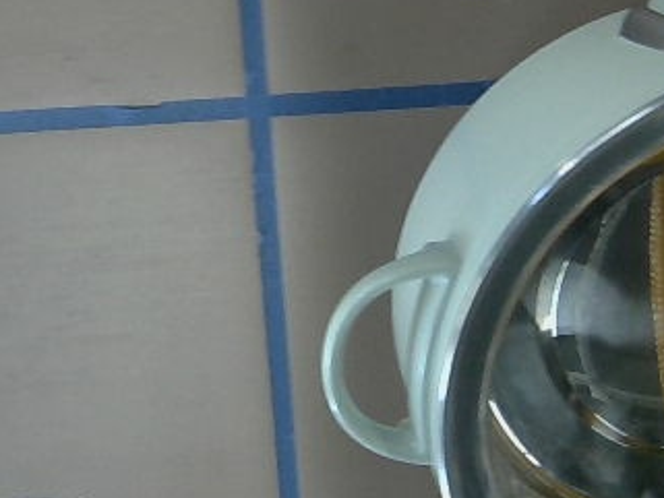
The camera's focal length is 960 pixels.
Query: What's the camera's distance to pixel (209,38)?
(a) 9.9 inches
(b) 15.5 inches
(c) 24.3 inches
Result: b
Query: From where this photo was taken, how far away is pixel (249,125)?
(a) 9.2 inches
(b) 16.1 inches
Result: b
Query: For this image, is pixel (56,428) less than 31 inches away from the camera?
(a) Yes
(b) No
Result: a
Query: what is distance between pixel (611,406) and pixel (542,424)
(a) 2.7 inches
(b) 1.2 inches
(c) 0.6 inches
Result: b
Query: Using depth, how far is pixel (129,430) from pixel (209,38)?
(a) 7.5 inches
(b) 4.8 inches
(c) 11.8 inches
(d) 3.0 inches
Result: a
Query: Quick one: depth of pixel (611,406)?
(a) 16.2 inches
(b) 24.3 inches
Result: a
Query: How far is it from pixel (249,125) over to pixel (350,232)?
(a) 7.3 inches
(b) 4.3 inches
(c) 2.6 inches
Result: c
